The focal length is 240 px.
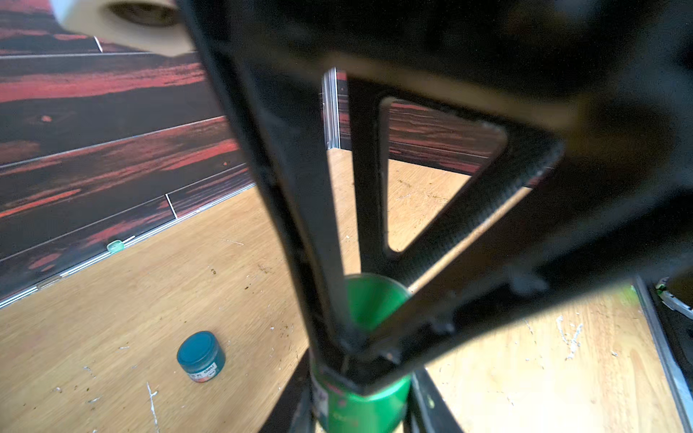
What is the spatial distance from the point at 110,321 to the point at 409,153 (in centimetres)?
68.0

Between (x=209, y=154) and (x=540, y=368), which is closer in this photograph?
(x=540, y=368)

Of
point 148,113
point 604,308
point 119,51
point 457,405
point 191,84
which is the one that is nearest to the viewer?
point 457,405

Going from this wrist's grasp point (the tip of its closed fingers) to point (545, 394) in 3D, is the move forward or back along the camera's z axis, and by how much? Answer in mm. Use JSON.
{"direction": "forward", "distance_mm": 132}

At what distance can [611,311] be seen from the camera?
297mm

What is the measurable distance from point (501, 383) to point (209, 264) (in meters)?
0.398

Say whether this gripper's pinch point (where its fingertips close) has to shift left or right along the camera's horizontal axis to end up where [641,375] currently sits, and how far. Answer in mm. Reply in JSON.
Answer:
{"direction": "right", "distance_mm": 282}

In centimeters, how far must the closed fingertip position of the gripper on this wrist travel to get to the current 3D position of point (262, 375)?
20.0

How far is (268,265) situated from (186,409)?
0.585 feet

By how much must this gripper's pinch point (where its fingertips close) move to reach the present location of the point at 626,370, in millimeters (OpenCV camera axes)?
(273, 92, 148)

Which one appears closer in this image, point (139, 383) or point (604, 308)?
point (139, 383)

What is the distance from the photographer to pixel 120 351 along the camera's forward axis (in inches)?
10.48

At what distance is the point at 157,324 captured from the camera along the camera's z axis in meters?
0.291

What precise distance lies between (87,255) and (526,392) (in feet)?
2.084

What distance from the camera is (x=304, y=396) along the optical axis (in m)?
0.069

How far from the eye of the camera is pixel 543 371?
0.244 meters

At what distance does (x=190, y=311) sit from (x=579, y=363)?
442 millimetres

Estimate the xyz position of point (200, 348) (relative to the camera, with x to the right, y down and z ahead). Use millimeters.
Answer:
(-148, 116, 231)

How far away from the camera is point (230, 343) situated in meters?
0.270

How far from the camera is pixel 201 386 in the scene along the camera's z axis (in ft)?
0.775

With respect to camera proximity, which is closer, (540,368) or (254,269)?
(540,368)

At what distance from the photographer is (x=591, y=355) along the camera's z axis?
255 millimetres

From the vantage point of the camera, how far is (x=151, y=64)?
1.280 ft

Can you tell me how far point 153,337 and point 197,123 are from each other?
368 millimetres

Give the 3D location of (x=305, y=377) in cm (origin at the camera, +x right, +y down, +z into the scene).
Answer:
(-1.5, 4.6, 7.5)

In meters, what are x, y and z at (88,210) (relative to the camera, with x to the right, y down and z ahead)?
(-0.423, -0.013, 0.384)

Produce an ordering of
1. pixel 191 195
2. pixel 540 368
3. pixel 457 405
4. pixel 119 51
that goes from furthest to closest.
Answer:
pixel 191 195 > pixel 119 51 > pixel 540 368 > pixel 457 405
